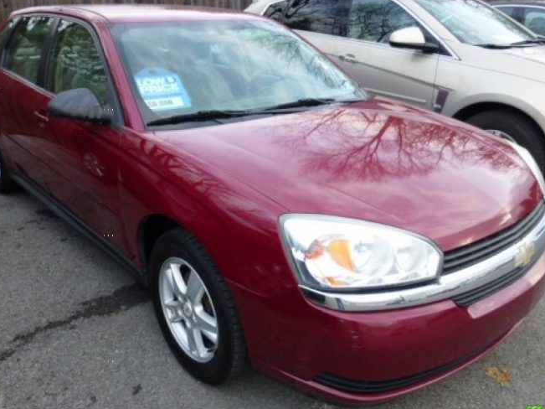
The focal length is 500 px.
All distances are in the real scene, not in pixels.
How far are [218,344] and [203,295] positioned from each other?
227mm

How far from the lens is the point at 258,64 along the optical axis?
9.75 feet

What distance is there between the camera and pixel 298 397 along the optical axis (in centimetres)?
223

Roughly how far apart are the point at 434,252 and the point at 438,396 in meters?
0.83

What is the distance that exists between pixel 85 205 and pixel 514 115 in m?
3.28

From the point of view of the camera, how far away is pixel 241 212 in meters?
1.86

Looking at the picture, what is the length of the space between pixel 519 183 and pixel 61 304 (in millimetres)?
2496

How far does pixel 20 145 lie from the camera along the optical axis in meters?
3.68

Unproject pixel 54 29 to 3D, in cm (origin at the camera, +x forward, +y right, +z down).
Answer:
(332, -145, -116)

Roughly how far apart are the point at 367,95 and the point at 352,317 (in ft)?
6.23

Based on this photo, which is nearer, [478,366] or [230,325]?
[230,325]

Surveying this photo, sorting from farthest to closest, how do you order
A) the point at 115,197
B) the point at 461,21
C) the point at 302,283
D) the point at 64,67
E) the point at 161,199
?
the point at 461,21, the point at 64,67, the point at 115,197, the point at 161,199, the point at 302,283

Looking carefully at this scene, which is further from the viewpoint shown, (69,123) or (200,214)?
(69,123)

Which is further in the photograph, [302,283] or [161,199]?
[161,199]

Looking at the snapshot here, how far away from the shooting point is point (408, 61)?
4.54m

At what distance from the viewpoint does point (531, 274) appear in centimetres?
207

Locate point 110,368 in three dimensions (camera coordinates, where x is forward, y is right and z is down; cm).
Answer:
(241, -77, 78)

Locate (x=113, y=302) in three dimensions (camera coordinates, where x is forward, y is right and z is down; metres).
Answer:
(2.93, -0.92, 0.57)

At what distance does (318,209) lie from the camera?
180 cm

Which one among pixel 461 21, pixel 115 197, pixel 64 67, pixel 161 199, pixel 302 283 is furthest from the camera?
pixel 461 21

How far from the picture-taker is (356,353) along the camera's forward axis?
167cm

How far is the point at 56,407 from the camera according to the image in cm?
217

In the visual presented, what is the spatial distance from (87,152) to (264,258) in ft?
4.73
